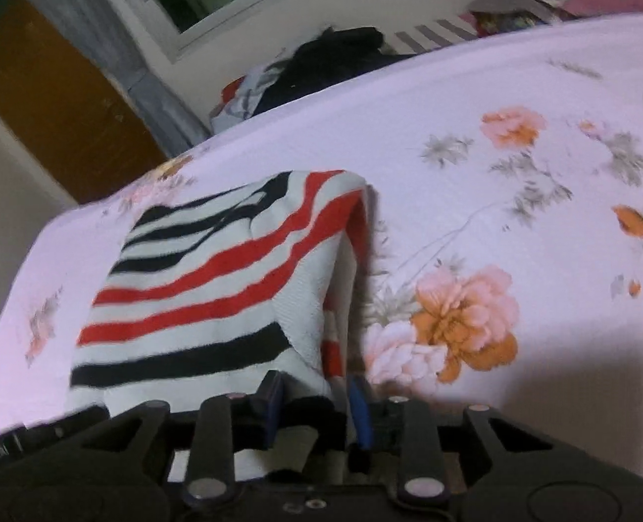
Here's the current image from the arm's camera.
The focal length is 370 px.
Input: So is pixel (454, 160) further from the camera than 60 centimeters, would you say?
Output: no
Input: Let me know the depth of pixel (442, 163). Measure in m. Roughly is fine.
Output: It's 0.26 meters away.
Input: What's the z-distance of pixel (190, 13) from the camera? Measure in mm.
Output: Close to 1404 millimeters.
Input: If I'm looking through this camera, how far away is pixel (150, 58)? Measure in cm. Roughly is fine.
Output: Around 147 centimeters.
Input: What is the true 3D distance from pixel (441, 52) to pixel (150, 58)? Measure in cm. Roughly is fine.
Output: About 164 centimeters apart.
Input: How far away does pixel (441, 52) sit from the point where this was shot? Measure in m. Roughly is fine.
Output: It's 0.39 meters away.
